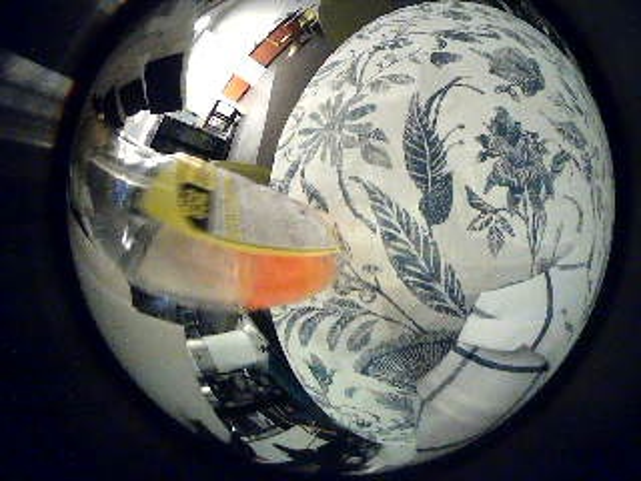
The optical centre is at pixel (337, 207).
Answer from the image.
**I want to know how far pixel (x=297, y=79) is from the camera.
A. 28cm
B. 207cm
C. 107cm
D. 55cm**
B

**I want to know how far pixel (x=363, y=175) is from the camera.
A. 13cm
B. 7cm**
A

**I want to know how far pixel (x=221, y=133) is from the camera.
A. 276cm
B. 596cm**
A

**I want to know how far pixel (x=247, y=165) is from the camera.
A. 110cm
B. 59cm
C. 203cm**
B

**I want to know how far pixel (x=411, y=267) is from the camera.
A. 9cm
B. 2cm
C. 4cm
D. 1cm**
A

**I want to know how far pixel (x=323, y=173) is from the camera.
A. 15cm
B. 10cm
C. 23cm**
A

